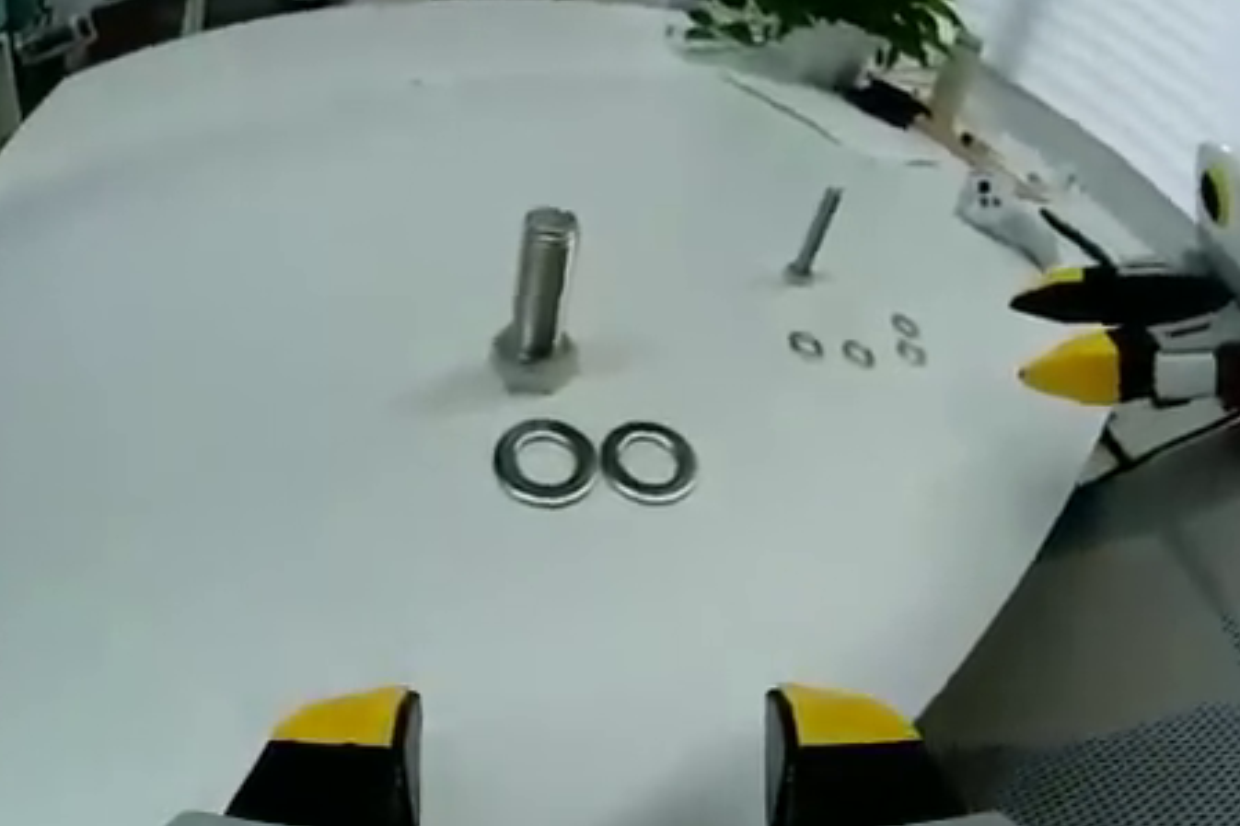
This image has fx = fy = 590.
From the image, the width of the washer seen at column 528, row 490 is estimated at 3.7 cm.
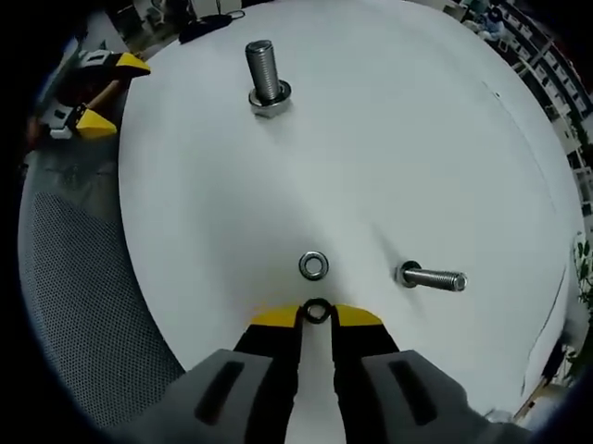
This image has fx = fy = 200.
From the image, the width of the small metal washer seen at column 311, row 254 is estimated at 1.9 cm.
